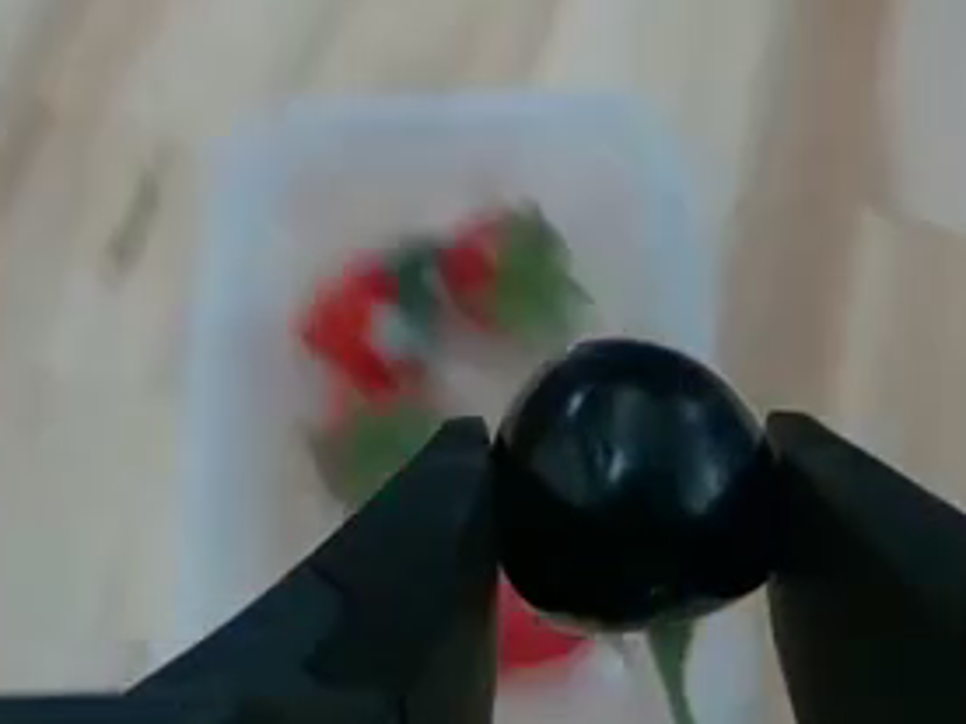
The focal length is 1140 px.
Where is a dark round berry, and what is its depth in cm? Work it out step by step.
Position in the image: (624, 484)
Endpoints: (533, 607), (769, 578)
Size in pixels = sqrt((769 - 533)^2 + (607 - 578)^2) = 238 px
Actual size ≈ 2.0 cm
Depth = focal length * actual size / size in pixels = 1140 * 2.0 / 238 = 9.6 cm
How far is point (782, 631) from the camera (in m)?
0.094
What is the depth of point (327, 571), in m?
0.073
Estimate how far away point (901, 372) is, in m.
0.324
